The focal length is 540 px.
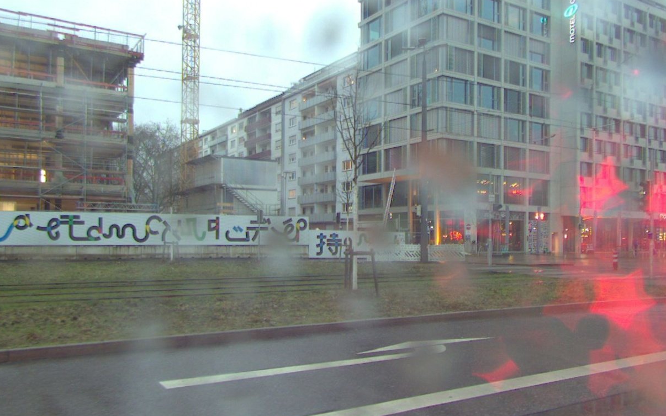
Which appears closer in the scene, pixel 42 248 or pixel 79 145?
pixel 42 248

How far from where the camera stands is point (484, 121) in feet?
200

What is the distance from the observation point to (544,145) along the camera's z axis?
6633cm

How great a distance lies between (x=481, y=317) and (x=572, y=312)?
1.95 m

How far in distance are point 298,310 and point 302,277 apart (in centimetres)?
851

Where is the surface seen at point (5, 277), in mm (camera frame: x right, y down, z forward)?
(-10432, 2120, 16471)

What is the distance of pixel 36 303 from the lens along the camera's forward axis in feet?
34.5

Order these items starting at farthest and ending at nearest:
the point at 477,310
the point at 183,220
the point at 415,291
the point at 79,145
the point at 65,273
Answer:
1. the point at 79,145
2. the point at 183,220
3. the point at 65,273
4. the point at 415,291
5. the point at 477,310

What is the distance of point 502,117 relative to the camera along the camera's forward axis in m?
62.4

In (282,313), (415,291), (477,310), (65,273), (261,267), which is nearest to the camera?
(282,313)

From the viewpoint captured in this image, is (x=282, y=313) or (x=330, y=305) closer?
(x=282, y=313)

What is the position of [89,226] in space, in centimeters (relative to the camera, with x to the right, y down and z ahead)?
(-1552, 114, 3354)

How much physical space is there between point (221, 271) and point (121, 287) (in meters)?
5.96

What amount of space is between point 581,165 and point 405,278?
55.9 metres

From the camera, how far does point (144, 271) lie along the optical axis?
748 inches

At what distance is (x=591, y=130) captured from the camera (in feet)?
223

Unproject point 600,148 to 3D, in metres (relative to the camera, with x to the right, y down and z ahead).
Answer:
(32.26, -6.93, 69.23)

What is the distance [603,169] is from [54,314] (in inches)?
2804

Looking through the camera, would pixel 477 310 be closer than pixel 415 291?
Yes

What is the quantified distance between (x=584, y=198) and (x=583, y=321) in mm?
62830

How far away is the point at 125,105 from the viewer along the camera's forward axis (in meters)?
43.6

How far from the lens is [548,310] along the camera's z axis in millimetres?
10675

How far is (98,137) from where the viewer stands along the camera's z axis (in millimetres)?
42249
